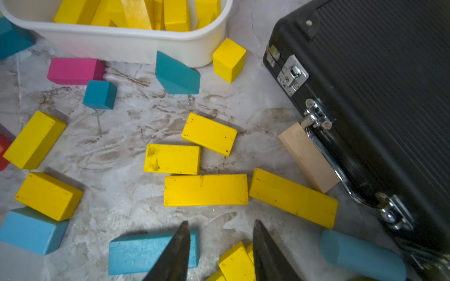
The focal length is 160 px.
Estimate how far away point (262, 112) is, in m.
0.20
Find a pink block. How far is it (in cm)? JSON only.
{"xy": [69, 71], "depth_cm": 20.1}
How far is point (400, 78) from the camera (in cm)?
14.2
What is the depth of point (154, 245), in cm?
16.0
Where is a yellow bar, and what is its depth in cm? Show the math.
Position in the image: (307, 203)
Endpoints: (251, 181), (335, 214)
Size in pixels = √((335 − 251)² + (214 − 181)²) = 90 px
Real size ≈ 9.2 cm
Depth = focal length × real size / size in pixels = 160 × 9.2 / 90 = 16.4 cm
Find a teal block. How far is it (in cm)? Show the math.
Position in the image: (178, 78)
Endpoints: (155, 68), (199, 90)
Size in pixels = √((199 − 155)² + (90 − 68)²) = 49 px
Real size ≈ 5.6 cm
Depth = focal length × real size / size in pixels = 160 × 5.6 / 49 = 18.3 cm
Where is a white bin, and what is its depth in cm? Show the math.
Position in the image: (116, 44)
Endpoints: (38, 33), (224, 33)
Size in pixels = 224 − 38 = 186 px
Real size ≈ 19.6 cm
Depth = focal length × real size / size in pixels = 160 × 19.6 / 186 = 16.9 cm
